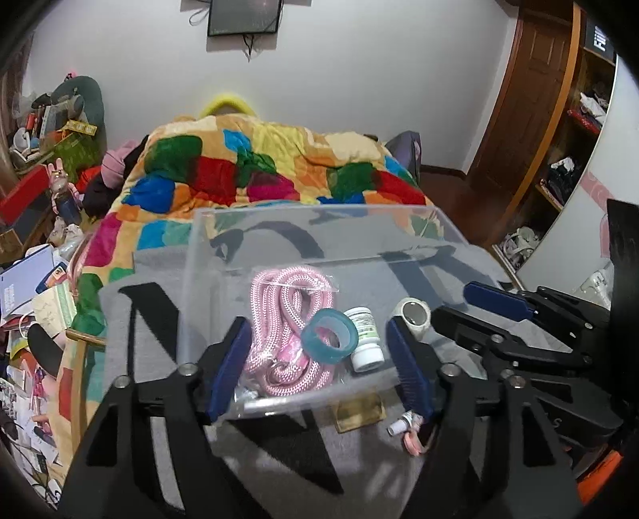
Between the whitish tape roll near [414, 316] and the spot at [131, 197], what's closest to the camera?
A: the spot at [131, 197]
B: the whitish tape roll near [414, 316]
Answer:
B
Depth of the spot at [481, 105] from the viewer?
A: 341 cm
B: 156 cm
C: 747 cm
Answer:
B
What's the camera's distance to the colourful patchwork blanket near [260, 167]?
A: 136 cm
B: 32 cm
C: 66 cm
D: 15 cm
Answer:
C
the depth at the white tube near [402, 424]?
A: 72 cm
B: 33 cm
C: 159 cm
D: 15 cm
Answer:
D
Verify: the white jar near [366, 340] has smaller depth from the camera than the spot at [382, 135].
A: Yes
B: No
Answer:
A
